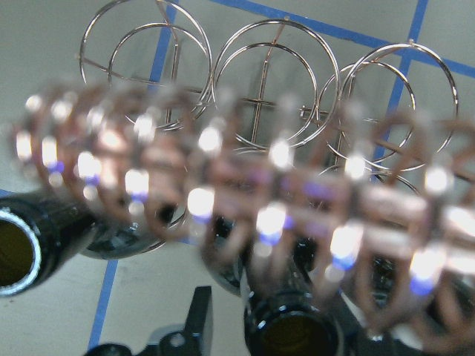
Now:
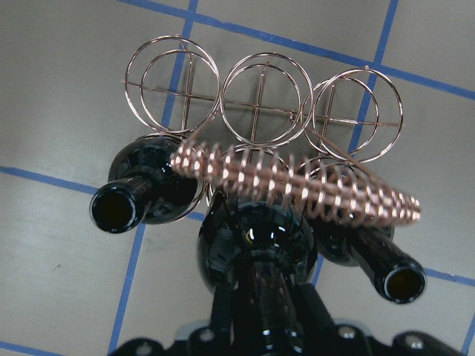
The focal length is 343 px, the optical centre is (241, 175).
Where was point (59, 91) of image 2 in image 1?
[10, 82]
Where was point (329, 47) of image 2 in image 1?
[351, 26]
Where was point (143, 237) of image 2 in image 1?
[117, 266]
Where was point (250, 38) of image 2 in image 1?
[252, 15]
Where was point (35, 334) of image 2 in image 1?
out of view
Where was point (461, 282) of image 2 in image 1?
out of view
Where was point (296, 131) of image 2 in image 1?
[309, 132]
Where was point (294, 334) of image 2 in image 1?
on the gripper
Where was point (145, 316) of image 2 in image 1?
out of view
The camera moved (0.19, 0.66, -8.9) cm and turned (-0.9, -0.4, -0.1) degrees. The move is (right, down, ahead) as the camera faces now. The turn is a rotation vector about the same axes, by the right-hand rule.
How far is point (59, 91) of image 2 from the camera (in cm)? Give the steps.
Same point in image 1: (10, 82)
Lens distortion: small
Corrected for the turn = (10, 82) rotated by (0.9, 0.4, 0.1) degrees = (13, 76)
Shift in x = 13 − 59 = -46 px
Pixels from centre = 13 − 241 = -228 px
Depth = (focal length × move right − pixels from centre × move ahead) / shift = (343 × 0.19 − (-228) × (-8.9)) / (-46) = (65.17 − 2029.2) / (-46) = -1964.03 / (-46) = 42.7 cm
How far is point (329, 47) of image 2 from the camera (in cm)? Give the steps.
Same point in image 1: (351, 26)
Lens distortion: small
Corrected for the turn = (351, 26) rotated by (0.9, 0.4, 0.1) degrees = (355, 19)
Shift in y = 19 − 47 = -28 px
Pixels from centre = 19 − 175 = -156 px
Depth = (focal length × move down − pixels from centre × move ahead) / shift = (343 × 0.66 − (-156) × (-8.9)) / (-28) = (226.38 − 1388.4) / (-28) = -1162.02 / (-28) = 41.5 cm
